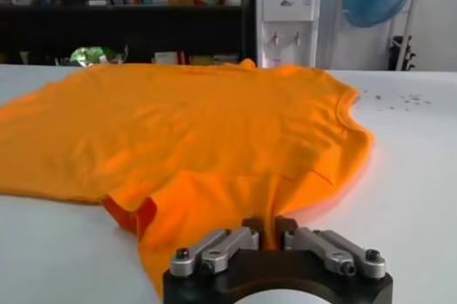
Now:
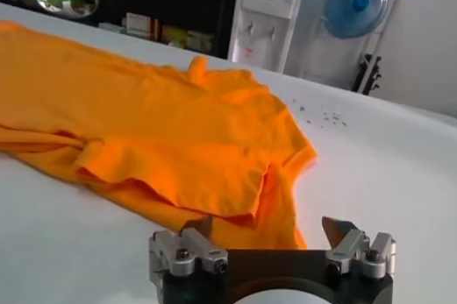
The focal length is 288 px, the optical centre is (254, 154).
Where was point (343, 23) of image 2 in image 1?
[367, 11]
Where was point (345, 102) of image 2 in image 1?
[414, 82]
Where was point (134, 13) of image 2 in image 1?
[162, 52]
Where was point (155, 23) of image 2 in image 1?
[182, 55]
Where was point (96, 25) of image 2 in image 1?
hidden
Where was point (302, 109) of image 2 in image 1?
[378, 97]
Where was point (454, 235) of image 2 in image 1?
out of view
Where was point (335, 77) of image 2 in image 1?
[366, 67]
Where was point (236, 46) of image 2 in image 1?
[264, 60]
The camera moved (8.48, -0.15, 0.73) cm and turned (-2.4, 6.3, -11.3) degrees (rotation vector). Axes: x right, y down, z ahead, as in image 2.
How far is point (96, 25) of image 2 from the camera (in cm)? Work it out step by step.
In image 1: hidden, so can't triangulate
Estimated depth ≈ 170.5 cm
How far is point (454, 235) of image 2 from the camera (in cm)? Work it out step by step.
In image 1: out of view, so can't triangulate
Estimated depth ≈ 28.3 cm
